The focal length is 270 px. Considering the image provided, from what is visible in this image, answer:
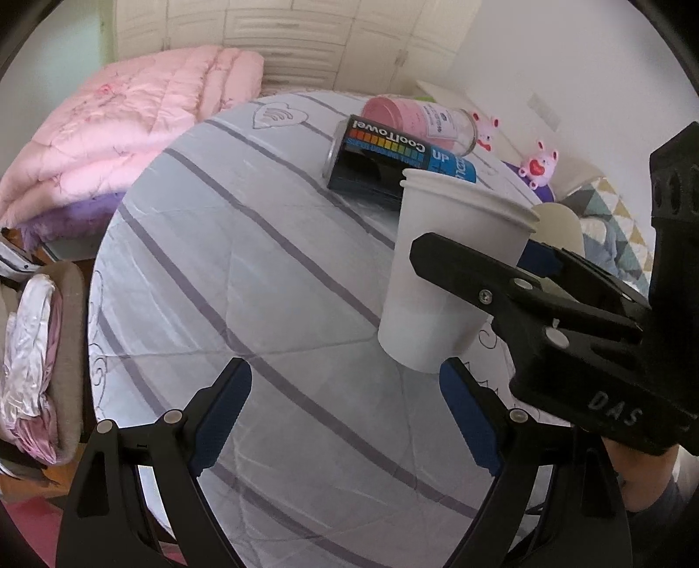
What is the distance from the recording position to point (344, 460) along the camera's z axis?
4.79 inches

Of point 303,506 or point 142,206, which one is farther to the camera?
point 142,206

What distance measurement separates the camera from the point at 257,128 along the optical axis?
0.749 feet

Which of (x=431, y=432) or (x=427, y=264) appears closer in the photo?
(x=427, y=264)

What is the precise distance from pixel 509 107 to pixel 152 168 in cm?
163.4

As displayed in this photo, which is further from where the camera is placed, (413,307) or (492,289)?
(413,307)

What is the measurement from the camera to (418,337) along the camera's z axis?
125 mm

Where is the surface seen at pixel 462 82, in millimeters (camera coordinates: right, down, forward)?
(804, -1376, 1288)

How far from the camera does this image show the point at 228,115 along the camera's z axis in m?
0.232

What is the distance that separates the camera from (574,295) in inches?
4.23

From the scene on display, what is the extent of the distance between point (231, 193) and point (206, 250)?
54 mm

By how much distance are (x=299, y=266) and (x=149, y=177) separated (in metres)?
0.161

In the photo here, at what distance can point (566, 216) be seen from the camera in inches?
7.33

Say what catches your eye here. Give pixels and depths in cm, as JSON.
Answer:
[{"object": "bench", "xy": [262, 284], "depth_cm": 15.8}]

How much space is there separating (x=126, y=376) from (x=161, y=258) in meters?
0.079

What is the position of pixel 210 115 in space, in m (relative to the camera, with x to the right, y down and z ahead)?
(-0.367, -0.476, 0.569)

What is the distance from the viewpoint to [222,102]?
24.69 inches

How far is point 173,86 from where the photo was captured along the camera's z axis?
533 mm
